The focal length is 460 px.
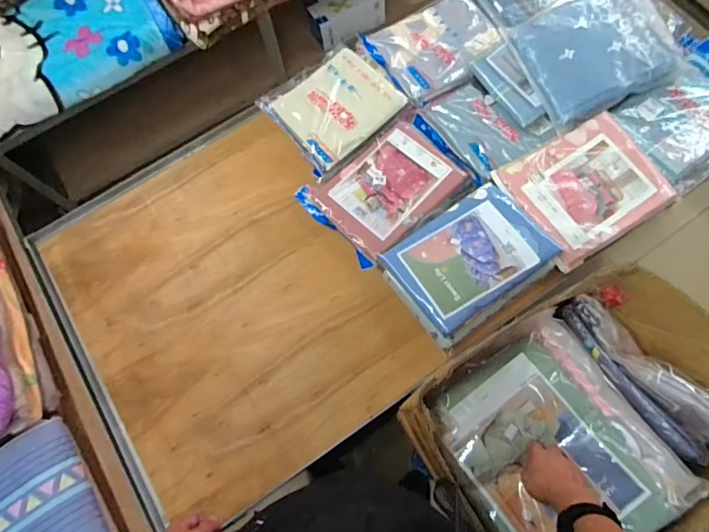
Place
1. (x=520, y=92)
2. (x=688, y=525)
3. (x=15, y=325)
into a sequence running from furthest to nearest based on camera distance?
(x=520, y=92) → (x=15, y=325) → (x=688, y=525)

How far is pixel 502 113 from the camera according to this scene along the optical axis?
125.7 centimetres

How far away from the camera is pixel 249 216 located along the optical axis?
1.277m

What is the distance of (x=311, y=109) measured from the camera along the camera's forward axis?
1.277 meters

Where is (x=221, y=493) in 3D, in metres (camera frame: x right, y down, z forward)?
(-0.300, 0.515, 1.030)

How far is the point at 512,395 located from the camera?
0.784 m

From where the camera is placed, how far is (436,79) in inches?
51.11

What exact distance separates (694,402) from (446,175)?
71.8 centimetres

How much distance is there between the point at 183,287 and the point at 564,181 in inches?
40.24

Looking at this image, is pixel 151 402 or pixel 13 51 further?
pixel 13 51

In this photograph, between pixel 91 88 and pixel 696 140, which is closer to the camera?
pixel 696 140

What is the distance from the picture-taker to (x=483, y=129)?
3.975 ft

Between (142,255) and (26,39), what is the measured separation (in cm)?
77.4

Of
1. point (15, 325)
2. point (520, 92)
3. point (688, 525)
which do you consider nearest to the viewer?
point (688, 525)

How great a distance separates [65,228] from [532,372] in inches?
48.51

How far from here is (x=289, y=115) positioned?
126.8 cm

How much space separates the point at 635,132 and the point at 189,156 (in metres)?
1.214

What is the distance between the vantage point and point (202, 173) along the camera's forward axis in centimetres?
131.0

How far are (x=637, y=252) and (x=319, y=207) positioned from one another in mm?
1261

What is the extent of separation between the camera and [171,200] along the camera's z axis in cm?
129.4

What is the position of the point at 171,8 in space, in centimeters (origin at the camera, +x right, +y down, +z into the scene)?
(-54.4, -76.5, 135.4)

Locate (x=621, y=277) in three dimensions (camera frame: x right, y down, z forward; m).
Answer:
(0.498, 0.021, 0.849)
